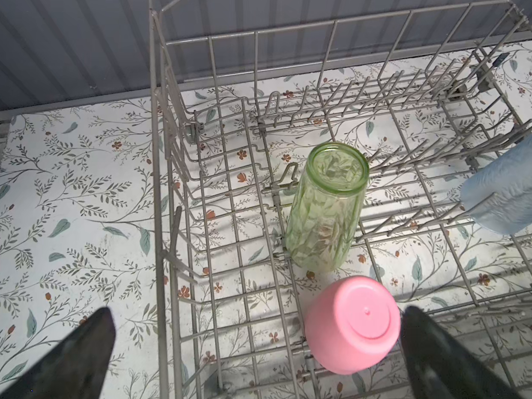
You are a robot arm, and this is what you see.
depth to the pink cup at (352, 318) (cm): 25
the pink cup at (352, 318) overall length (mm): 95
